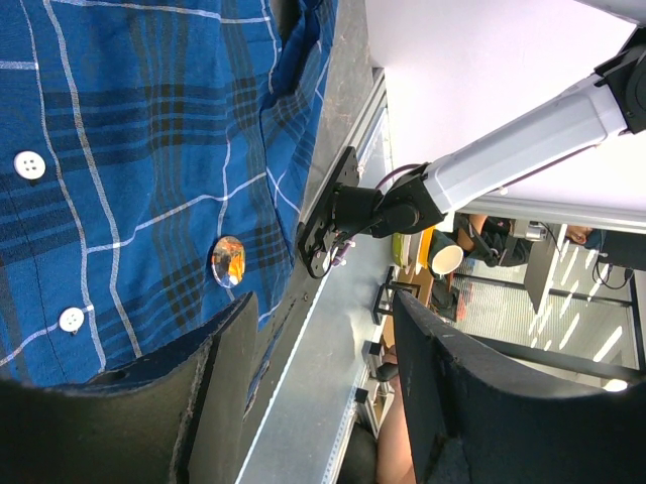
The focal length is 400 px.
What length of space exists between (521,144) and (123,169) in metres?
0.372

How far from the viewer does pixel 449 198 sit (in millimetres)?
463

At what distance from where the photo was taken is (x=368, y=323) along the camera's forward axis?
0.855m

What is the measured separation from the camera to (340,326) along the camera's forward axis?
67.7cm

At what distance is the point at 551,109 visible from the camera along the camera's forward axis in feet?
1.270

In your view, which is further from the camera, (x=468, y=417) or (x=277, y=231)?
(x=277, y=231)

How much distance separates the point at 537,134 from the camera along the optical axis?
398 mm

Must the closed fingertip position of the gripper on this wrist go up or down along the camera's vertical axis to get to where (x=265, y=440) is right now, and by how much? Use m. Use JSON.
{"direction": "down", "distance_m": 0.215}

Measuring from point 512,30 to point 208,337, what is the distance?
66.5cm

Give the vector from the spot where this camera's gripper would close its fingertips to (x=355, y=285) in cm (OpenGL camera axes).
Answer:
(5.1, -5.9, -57.3)

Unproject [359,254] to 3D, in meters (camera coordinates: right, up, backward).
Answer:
(0.057, -0.020, -0.724)

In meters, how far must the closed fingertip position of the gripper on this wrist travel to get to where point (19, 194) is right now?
0.147

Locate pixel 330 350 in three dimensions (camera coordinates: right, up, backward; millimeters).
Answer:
(3, -174, -642)

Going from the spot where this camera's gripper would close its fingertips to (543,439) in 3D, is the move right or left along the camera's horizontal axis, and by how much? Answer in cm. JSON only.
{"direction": "right", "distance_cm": 2.9}

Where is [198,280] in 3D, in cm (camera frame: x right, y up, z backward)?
(-9.8, -2.8, -29.7)

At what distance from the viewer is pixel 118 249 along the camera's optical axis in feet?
0.742

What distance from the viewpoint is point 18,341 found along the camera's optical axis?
185 millimetres

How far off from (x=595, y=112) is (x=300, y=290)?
1.190 feet

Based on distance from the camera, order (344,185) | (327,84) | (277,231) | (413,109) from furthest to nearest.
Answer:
(413,109) → (344,185) → (327,84) → (277,231)

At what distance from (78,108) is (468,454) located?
22.6 cm

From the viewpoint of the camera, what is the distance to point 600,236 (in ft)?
3.065

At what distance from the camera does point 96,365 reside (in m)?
0.227

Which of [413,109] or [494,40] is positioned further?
[413,109]

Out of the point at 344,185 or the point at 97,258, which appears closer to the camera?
the point at 97,258

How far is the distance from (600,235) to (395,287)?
0.511 meters

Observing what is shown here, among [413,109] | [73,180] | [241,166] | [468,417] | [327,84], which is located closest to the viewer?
[468,417]

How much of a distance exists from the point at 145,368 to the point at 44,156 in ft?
0.542
